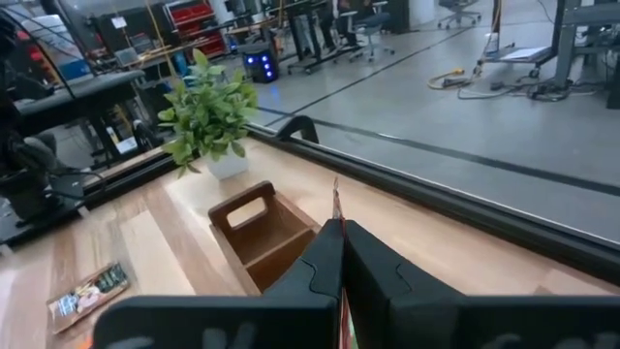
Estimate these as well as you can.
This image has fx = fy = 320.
point (219, 128) to point (172, 271) straight line (cm): 20.2
point (201, 164) depth value (cm): 58.3
nearer of point (172, 271) and point (316, 49): point (172, 271)
sensor-to-point (85, 216) distance (cm): 50.1
distant one of point (283, 62), point (219, 128): point (283, 62)
